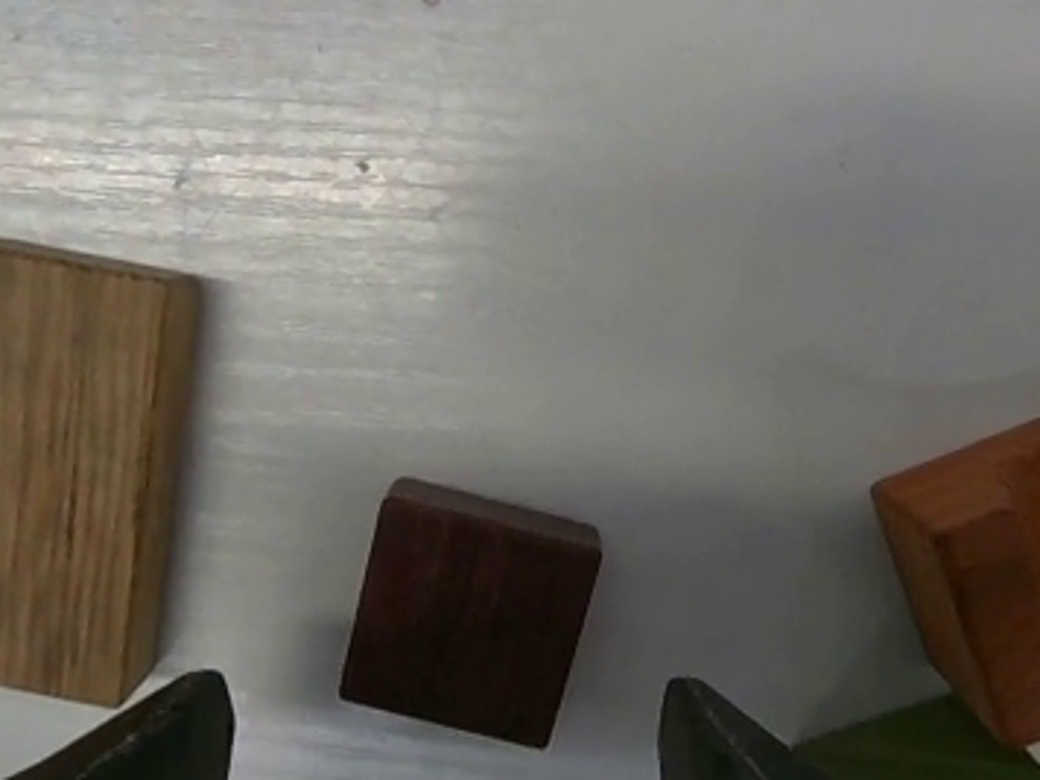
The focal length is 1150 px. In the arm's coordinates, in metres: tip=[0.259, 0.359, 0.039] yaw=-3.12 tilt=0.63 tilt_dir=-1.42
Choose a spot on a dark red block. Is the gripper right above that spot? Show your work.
Dark red block: at (474, 591)
Where the gripper would land: (446, 690)
Offset right in the picture ≈ 0.004 m
Offset up in the picture ≈ 0.014 m
Picture right, in the arm's axes = (cos(yaw), sin(yaw)) = (cos(-3.12), sin(-3.12)) = (-1.000, -0.022)
Picture up, in the arm's axes = (-sin(yaw), cos(yaw)) = (0.022, -1.000)
Move = offset right × picture right + offset up × picture up = 0.004 × (-1.000, -0.022) + 0.014 × (0.022, -1.000) = (-0.004, -0.014) m
Target = tip + move = (0.259, 0.359) + (-0.004, -0.014) = (0.255, 0.345) m
Distance to move = √((-0.004)² + (-0.014)²) = 0.015 m
Lined up (within 0.02 m)? 0.015 < 0.02, so yes
